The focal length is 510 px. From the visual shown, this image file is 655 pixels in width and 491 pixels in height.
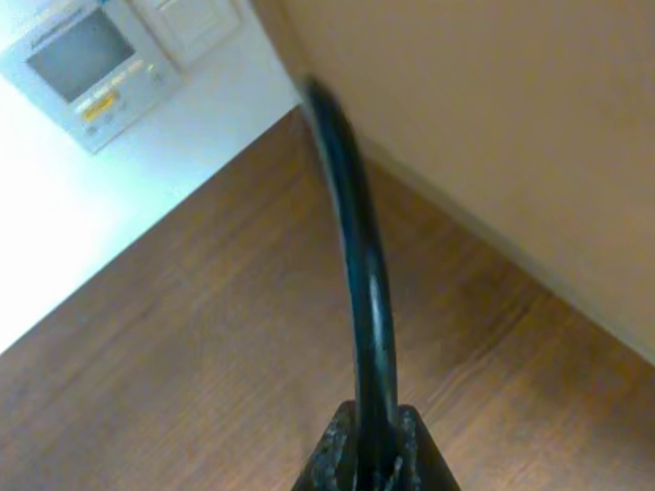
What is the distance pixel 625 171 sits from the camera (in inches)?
11.52

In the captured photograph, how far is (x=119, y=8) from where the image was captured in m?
0.49

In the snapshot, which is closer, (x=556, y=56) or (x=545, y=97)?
(x=556, y=56)

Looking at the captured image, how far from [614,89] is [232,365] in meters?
0.43

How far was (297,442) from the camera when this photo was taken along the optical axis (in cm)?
48.4

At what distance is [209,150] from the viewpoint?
2.170 ft

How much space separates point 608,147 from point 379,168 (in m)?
0.34

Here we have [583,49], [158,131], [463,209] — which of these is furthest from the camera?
[158,131]

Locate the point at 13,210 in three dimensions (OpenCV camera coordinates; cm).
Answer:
(-31.8, -3.6, 55.8)

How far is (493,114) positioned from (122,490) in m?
0.48

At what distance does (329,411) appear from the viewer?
49.0cm

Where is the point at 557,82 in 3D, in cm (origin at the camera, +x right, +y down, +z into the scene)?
(13.8, -9.7, 29.1)

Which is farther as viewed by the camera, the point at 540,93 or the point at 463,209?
the point at 463,209

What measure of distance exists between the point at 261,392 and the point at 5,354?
13.20 inches

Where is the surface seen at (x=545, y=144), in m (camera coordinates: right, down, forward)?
(0.151, -0.070, 0.340)

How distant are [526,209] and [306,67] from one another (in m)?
0.34

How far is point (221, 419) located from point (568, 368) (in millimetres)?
335

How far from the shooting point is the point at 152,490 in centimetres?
50.8

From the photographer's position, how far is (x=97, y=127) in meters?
0.54

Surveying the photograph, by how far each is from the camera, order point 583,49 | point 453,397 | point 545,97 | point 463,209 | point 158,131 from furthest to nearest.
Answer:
point 158,131 → point 463,209 → point 453,397 → point 545,97 → point 583,49

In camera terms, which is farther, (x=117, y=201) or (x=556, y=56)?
(x=117, y=201)

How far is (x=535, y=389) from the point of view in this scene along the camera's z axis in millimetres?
439

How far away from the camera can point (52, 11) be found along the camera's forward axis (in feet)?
1.51
